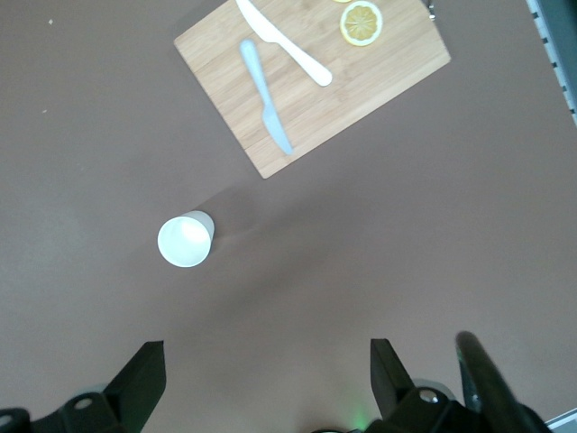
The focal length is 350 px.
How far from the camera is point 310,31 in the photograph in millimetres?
495

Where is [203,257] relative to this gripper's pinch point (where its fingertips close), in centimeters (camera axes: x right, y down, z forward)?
(-11.5, -0.2, 34.2)

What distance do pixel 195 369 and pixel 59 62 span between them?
558 millimetres

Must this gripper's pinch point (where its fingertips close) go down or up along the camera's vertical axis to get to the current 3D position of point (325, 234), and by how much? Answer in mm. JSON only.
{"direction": "up", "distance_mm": 31}

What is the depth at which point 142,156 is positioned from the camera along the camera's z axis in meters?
0.55

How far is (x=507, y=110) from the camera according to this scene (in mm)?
536

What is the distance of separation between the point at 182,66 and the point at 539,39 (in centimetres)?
53.1

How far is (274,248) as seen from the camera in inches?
23.27

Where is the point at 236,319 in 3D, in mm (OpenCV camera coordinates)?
(-96, 183, 625)

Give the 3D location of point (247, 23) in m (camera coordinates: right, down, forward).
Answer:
(-0.061, -0.276, 0.491)

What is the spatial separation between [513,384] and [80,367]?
824 millimetres

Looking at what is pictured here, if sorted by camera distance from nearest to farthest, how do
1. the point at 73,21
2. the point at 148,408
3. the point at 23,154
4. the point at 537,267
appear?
the point at 148,408 < the point at 73,21 < the point at 23,154 < the point at 537,267

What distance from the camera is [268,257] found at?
1.951ft

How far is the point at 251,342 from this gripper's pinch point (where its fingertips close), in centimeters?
50.6

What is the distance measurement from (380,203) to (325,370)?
33.1cm

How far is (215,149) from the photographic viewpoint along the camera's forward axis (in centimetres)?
54.8

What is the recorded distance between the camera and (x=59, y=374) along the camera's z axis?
65.2cm

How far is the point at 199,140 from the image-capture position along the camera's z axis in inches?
21.44

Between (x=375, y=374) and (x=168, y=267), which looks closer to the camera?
(x=375, y=374)

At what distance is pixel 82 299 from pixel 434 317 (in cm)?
62.9

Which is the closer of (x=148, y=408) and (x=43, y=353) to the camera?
(x=148, y=408)

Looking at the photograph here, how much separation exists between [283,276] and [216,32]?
392mm

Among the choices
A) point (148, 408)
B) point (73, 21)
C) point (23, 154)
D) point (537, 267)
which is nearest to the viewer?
point (148, 408)

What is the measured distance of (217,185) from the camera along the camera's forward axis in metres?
0.56

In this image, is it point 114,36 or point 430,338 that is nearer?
point 114,36

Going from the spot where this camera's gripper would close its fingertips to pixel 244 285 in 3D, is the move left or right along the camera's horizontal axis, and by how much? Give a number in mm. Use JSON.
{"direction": "left", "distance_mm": 69}

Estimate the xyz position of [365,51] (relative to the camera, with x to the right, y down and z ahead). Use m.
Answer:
(0.109, -0.241, 0.503)
